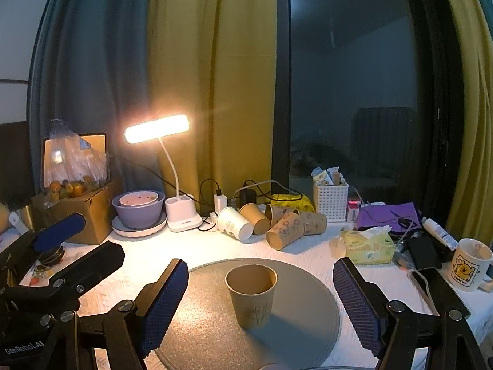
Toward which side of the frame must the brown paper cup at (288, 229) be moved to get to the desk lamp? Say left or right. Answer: left
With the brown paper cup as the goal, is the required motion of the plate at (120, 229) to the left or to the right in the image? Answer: right
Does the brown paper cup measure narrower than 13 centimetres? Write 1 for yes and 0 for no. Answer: 1
